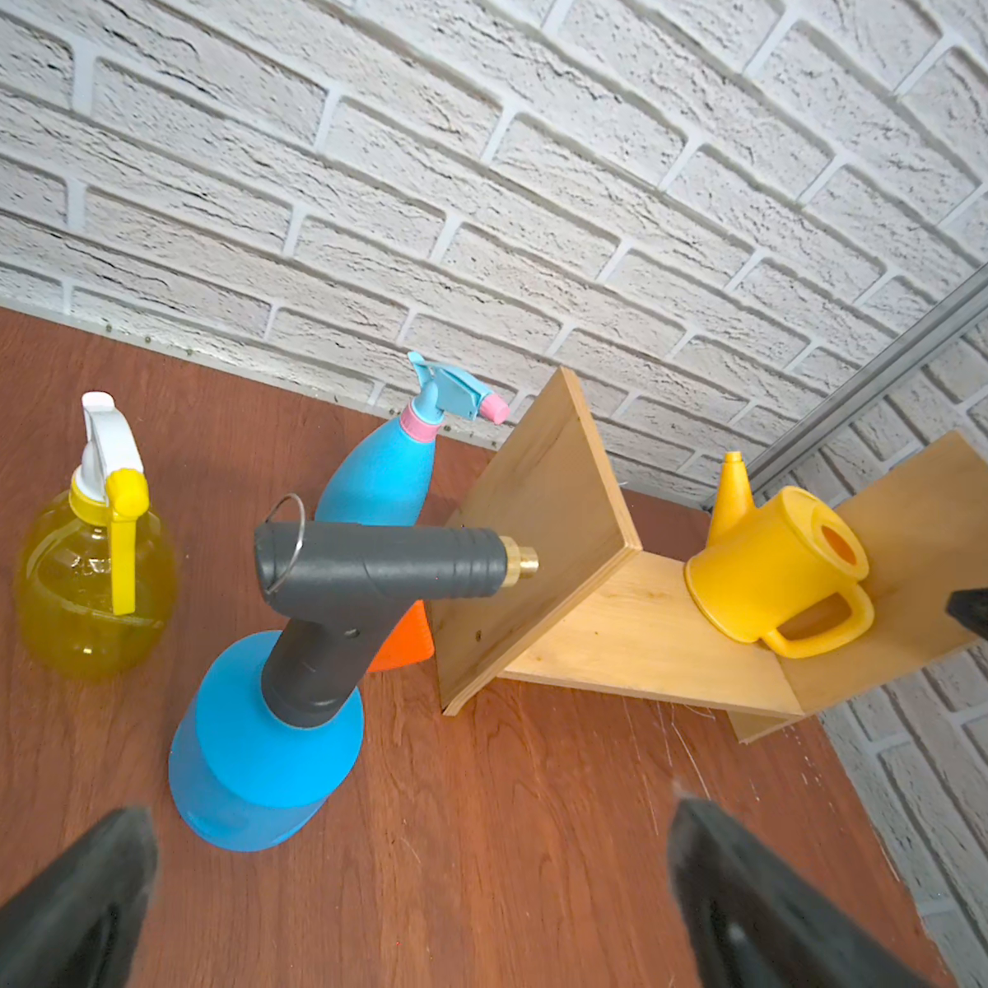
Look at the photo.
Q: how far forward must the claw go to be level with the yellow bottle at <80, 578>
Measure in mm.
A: approx. 185 millimeters
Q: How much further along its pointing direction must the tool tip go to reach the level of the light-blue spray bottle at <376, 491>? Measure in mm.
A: approx. 335 millimeters
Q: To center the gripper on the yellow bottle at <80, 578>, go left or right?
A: left
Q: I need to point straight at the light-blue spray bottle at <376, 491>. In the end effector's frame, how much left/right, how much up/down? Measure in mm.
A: 31 millimeters left, 98 millimeters down
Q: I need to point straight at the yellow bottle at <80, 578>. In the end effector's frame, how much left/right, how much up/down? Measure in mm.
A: 178 millimeters left, 75 millimeters down
